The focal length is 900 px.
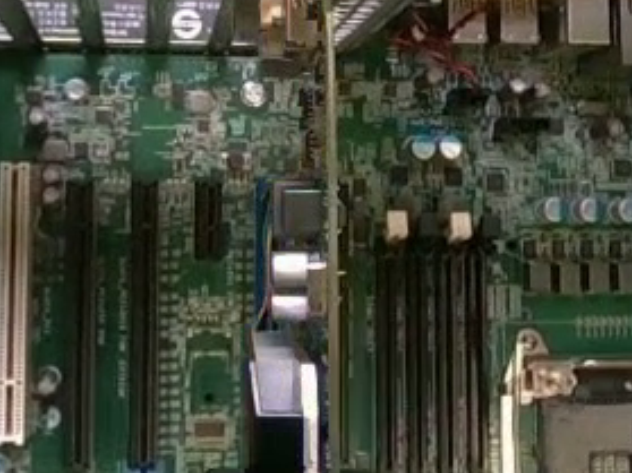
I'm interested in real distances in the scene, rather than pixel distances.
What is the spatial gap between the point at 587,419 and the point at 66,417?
0.17m

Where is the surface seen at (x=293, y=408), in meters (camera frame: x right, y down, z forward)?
(-0.004, 0.025, 0.136)

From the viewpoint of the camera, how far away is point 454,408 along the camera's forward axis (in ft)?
1.00

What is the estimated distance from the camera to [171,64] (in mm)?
291

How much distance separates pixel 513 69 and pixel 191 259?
128mm

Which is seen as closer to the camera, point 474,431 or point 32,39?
point 32,39

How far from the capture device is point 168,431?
0.949 ft

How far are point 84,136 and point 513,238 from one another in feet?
0.48

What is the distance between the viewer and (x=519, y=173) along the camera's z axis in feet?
1.03

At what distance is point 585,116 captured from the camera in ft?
1.04

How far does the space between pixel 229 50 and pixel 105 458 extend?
5.45 inches

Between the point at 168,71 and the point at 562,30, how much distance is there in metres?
0.13

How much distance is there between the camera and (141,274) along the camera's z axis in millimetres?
282

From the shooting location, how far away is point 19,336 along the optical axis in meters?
0.27

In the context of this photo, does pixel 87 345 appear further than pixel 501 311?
No

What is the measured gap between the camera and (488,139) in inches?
12.25

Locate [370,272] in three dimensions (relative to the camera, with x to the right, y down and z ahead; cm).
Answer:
(1.7, 1.2, 30.2)

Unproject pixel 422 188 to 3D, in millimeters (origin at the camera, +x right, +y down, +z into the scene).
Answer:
(35, -16, 306)

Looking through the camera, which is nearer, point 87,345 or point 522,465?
point 87,345

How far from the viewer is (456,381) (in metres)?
0.31

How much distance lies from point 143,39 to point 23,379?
4.36 inches
